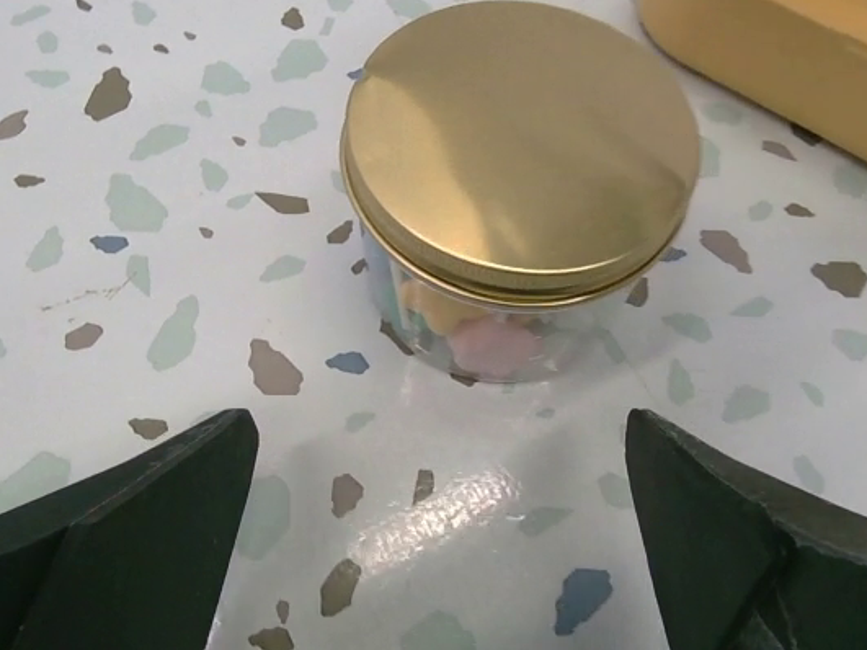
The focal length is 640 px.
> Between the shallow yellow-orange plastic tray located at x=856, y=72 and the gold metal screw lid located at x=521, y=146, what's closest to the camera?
The gold metal screw lid.
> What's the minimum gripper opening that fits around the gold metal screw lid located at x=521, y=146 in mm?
78 mm.
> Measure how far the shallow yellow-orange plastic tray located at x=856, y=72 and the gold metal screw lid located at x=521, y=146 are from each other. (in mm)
147 mm.
